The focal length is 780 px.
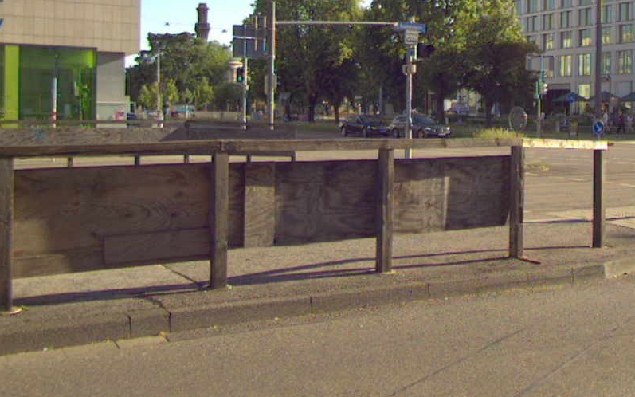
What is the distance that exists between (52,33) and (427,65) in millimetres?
35586

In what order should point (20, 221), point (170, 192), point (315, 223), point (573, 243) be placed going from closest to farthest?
point (20, 221) → point (170, 192) → point (315, 223) → point (573, 243)

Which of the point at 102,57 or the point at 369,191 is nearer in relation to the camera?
the point at 369,191

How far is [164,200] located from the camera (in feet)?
18.9

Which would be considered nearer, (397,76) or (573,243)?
(573,243)

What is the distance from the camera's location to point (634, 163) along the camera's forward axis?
66.1 ft

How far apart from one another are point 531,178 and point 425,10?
165 ft

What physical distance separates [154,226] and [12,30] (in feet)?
114

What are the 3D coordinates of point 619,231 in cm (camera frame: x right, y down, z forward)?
(350, 37, 892)

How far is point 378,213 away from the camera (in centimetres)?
645

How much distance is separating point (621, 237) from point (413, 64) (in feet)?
206

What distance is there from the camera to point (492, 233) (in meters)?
8.40

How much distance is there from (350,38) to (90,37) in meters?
39.7

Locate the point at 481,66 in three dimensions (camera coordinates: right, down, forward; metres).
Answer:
(12.31, -9.42, 57.32)

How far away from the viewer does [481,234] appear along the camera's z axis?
27.5 ft

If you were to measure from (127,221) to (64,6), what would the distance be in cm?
3500

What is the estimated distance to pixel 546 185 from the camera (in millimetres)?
14696

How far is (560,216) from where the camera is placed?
9.84 m

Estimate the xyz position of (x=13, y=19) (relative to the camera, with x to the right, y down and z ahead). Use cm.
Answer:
(-1403, -800, 3687)

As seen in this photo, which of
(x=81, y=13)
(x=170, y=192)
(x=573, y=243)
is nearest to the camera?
(x=170, y=192)

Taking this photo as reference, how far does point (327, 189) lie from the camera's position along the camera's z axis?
20.6 ft

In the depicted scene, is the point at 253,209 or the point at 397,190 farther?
the point at 397,190

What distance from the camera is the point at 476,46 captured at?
57.8 m
